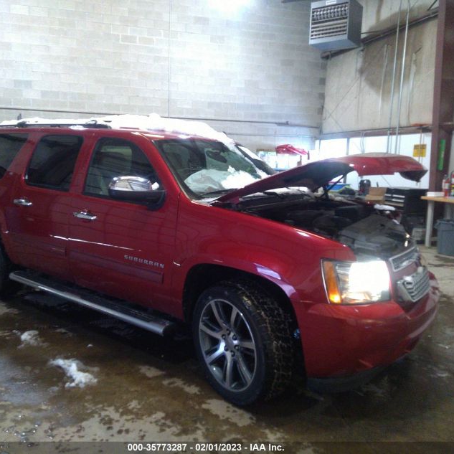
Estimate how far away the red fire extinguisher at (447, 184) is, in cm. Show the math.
Opposite edges: (446, 175), (446, 196)
Real span ~ 36.5 cm
Apparent span = 196 - 175 = 21 px
Focal length ~ 430 px
Depth = focal length * real span / apparent span = 430 * 36.5 / 21 = 747.4 cm
